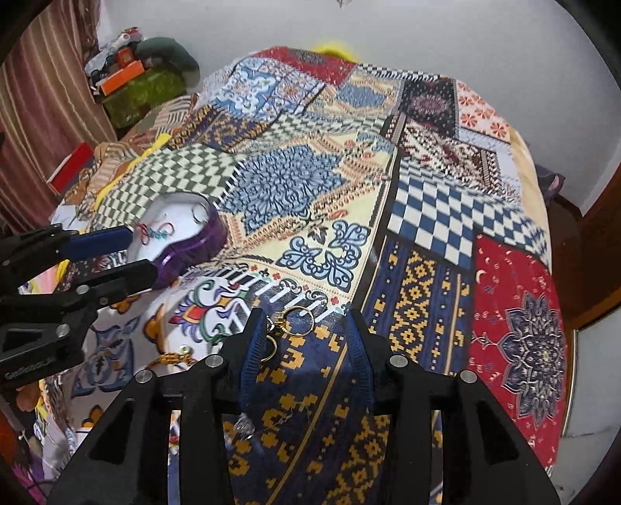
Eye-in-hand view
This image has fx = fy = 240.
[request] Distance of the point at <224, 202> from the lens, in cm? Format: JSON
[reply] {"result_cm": 24.7}
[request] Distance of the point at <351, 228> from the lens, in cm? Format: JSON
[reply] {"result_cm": 16.7}
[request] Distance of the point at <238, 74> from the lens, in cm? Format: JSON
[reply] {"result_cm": 39.9}
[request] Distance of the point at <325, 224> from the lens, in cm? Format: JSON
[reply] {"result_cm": 17.4}
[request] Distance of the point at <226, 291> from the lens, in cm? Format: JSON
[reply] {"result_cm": 15.1}
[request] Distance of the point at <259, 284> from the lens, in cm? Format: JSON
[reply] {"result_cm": 15.2}
